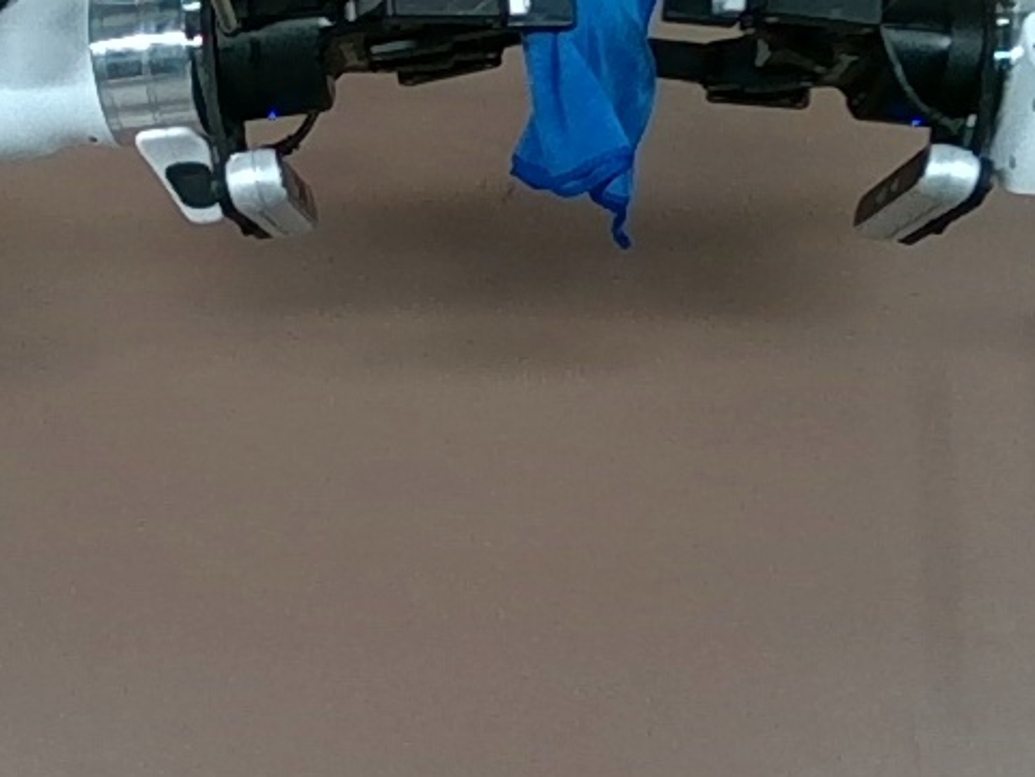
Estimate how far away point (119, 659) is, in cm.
107.4
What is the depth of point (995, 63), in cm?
71.7
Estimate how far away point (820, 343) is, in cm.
114.8
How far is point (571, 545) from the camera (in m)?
1.09
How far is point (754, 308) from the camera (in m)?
1.17
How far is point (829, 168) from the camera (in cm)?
120.7
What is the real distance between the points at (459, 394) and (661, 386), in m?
0.16
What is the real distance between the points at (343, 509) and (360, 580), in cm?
5.8
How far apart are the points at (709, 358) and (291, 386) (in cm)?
34.1
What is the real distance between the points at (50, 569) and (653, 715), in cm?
47.4
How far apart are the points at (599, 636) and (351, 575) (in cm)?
19.4
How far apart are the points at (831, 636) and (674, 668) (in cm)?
12.4
